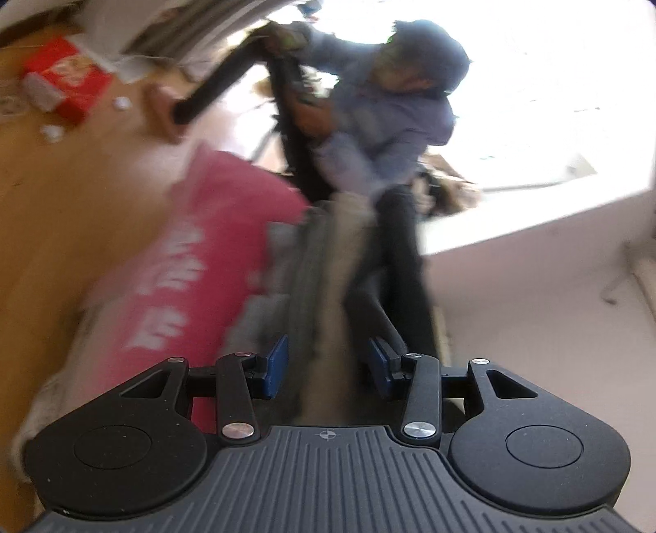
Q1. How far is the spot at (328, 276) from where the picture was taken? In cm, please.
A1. 23.6cm

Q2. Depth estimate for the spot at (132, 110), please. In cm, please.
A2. 65.6cm

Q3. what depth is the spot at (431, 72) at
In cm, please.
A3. 54.8cm

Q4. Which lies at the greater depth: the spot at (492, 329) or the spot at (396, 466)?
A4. the spot at (492, 329)

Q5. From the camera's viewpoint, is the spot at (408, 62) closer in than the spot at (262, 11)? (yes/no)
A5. yes

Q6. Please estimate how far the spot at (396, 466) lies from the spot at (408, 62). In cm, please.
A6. 69.9cm

